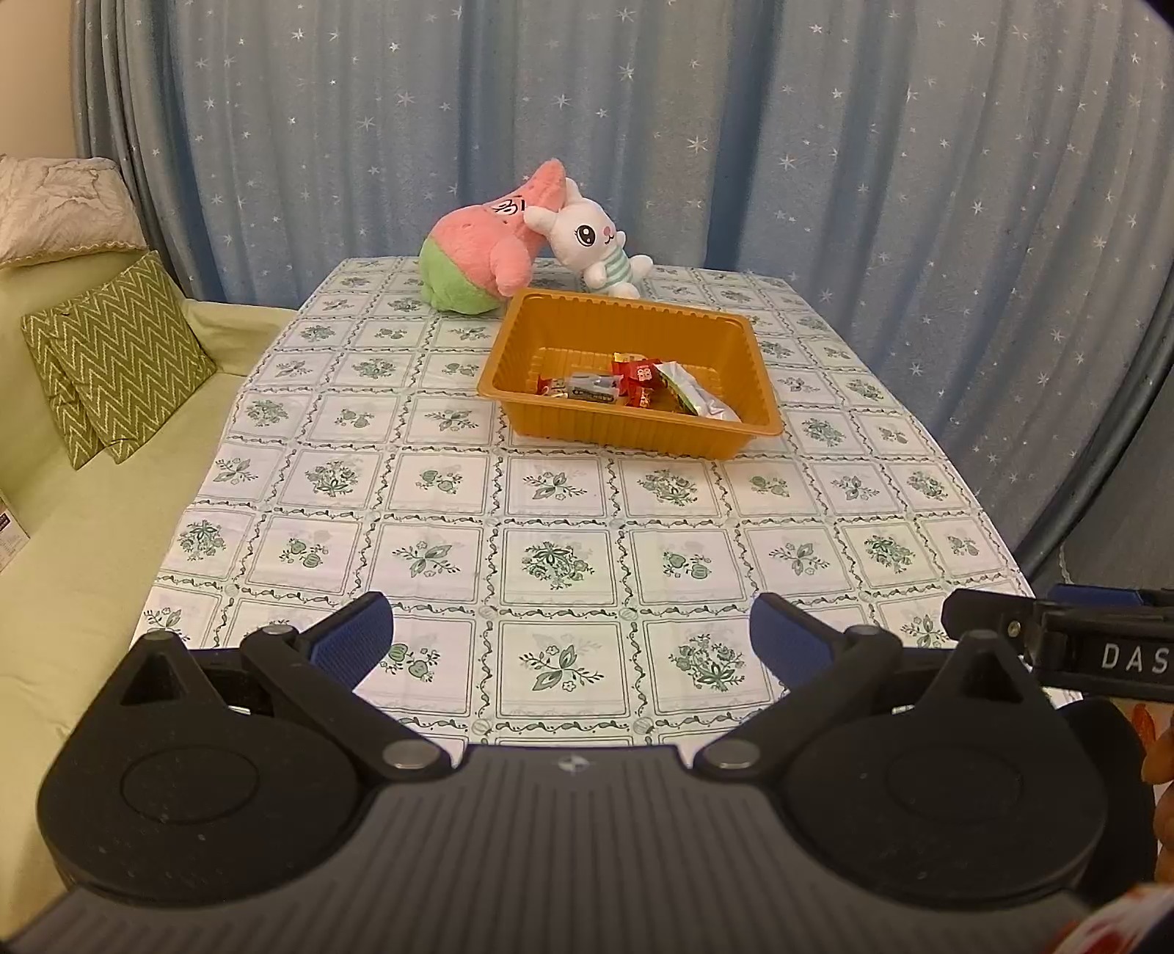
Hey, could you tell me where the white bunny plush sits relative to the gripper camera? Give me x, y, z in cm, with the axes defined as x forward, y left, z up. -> (66.3, -1.7, 28.8)
